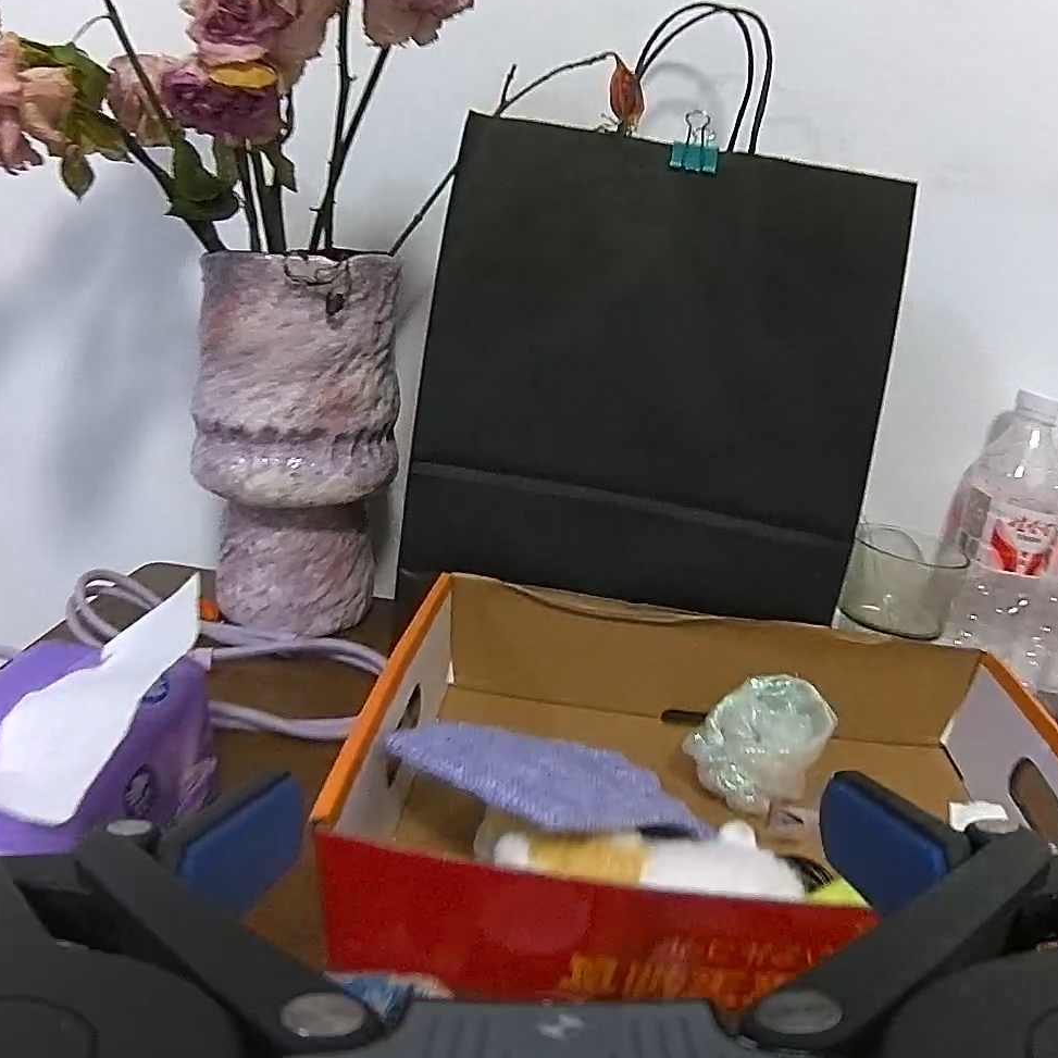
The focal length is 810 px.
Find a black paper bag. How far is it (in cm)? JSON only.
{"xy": [651, 386], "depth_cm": 42.8}
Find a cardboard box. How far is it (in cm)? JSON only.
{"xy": [935, 724], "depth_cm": 46.3}
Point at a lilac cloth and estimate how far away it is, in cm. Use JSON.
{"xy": [572, 788], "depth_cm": 28.8}
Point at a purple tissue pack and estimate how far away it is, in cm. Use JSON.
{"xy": [156, 779], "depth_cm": 28.3}
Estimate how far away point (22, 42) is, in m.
0.27
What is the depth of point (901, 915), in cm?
7.4
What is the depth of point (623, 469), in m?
0.44
